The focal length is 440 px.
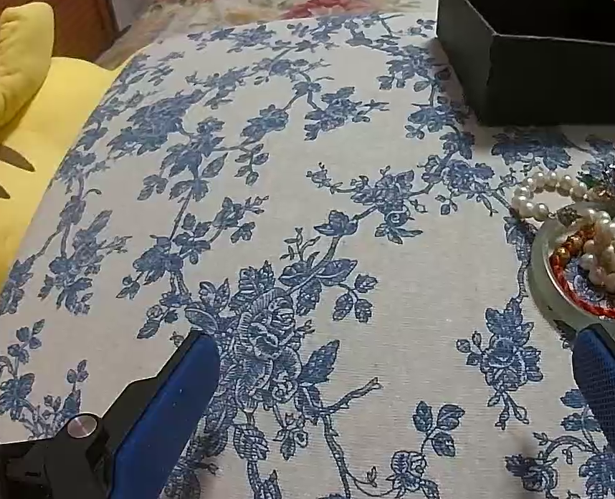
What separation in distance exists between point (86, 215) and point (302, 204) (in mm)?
120

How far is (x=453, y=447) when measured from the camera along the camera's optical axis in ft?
0.414

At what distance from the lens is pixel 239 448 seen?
0.446 ft

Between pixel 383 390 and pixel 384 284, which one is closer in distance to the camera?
pixel 383 390

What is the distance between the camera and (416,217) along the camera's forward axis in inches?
7.43

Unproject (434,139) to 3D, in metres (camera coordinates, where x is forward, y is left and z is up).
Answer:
(0.221, -0.066, 0.058)

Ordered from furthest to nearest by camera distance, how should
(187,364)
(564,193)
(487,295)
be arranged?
(564,193) > (487,295) > (187,364)

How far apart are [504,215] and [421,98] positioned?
0.102 m

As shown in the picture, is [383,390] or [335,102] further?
[335,102]

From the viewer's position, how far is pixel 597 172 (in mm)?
192

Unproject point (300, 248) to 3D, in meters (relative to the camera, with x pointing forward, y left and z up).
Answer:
(0.186, 0.003, 0.001)

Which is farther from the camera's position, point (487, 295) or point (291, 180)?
point (291, 180)

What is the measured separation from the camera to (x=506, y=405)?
0.131 meters

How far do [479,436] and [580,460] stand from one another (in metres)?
0.037

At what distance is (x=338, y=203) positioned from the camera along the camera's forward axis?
0.200 meters

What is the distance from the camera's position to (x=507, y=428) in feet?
0.413

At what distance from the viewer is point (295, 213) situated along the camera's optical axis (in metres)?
0.199

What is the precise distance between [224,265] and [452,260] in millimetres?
95

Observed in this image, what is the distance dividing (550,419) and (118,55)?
1082 mm

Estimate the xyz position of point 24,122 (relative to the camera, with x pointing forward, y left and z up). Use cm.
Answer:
(45.6, 36.6, 14.3)

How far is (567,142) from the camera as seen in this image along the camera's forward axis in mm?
209

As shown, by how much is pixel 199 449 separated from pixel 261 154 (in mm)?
150

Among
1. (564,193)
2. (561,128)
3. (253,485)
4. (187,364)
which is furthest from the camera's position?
(561,128)
